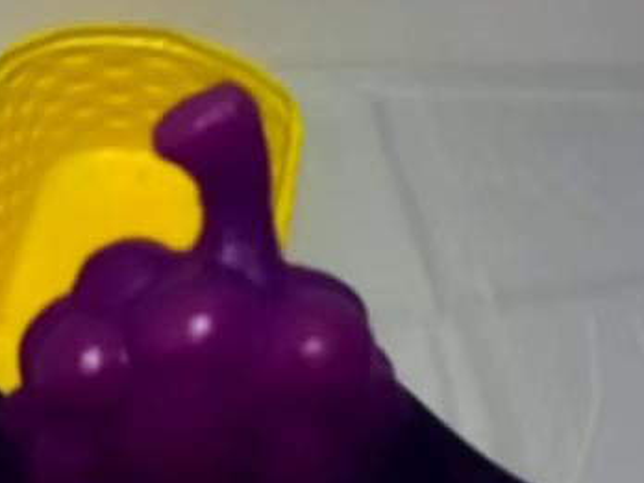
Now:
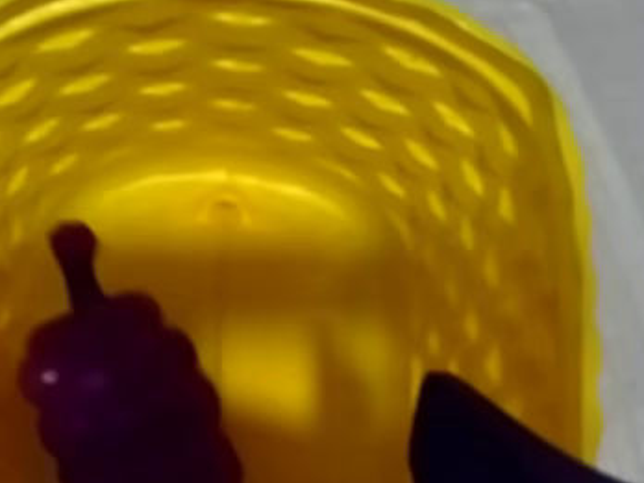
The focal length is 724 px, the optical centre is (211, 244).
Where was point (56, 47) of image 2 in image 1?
[70, 62]
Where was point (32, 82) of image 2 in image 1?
[55, 78]
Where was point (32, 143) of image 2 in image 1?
[48, 113]
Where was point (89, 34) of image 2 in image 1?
[87, 59]
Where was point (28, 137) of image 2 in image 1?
[47, 109]
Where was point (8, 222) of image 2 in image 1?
[27, 154]
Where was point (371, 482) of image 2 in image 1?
hidden
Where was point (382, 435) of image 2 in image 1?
hidden
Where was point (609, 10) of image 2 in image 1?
[414, 104]
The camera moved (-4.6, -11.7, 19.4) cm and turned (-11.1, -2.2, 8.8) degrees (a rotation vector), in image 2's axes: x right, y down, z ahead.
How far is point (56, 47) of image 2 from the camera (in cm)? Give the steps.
Match in image 1: (70, 62)
Lens distortion: too large to triangulate
Depth ≈ 19.9 cm
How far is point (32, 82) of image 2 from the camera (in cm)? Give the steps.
Match in image 1: (55, 78)
Lens distortion: too large to triangulate
Depth ≈ 20.6 cm
